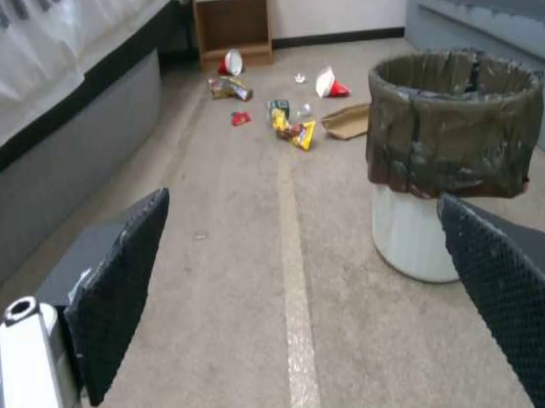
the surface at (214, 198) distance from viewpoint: 82.5 cm
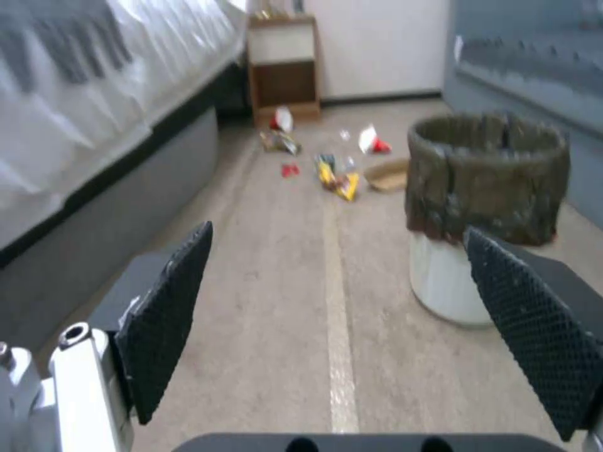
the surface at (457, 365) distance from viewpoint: 50.4 cm
